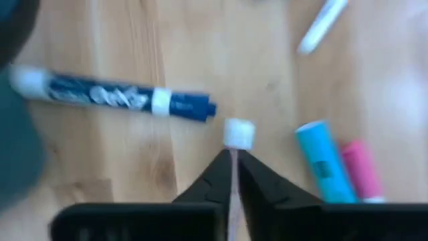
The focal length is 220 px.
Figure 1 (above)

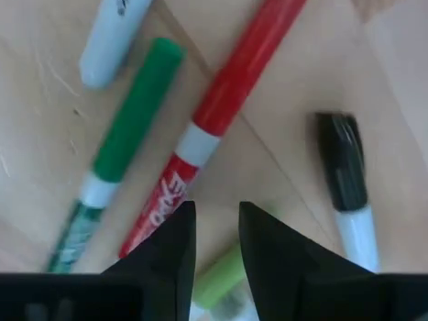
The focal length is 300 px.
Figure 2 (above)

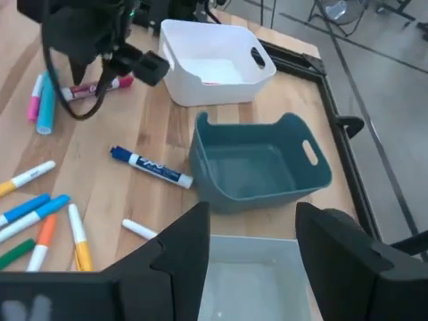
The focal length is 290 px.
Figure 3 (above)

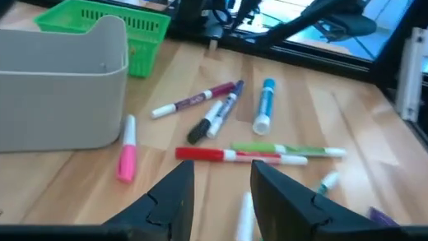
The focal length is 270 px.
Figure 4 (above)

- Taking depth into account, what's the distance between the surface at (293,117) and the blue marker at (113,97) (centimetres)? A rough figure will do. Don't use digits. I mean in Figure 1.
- twelve centimetres
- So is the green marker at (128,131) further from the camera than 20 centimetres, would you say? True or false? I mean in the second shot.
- false
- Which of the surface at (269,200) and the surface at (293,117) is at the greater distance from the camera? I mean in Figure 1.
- the surface at (293,117)
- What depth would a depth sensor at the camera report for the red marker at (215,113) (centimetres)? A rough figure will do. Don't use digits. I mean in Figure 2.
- nine centimetres
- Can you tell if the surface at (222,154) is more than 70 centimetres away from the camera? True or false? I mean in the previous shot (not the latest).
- false
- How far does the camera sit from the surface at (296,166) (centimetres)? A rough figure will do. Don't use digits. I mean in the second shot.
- eleven centimetres
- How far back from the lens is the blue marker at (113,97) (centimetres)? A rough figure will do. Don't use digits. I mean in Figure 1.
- thirteen centimetres
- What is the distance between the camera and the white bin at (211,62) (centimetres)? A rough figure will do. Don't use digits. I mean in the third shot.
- sixty-one centimetres
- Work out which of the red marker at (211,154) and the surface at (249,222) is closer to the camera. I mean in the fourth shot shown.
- the surface at (249,222)
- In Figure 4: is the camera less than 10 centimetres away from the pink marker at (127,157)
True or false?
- false
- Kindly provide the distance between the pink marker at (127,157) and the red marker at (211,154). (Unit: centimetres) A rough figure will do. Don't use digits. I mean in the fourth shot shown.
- eight centimetres
